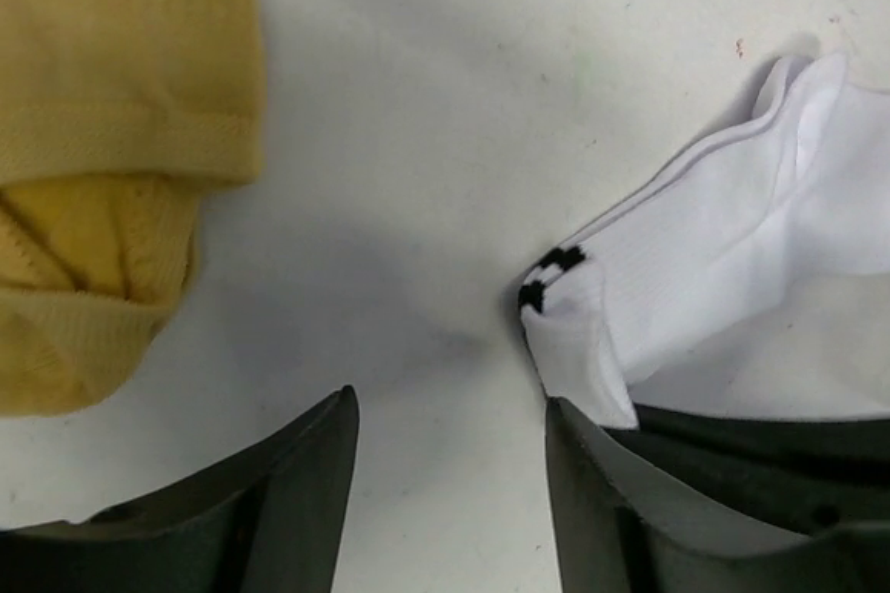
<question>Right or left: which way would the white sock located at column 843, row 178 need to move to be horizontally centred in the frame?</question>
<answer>left</answer>
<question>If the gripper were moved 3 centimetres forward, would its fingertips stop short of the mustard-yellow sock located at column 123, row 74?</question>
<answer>nope</answer>
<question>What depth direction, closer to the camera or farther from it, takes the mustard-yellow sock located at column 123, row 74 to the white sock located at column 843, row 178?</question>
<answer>farther</answer>
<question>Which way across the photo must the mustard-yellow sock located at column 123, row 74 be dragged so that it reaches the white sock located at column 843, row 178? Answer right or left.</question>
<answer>right</answer>
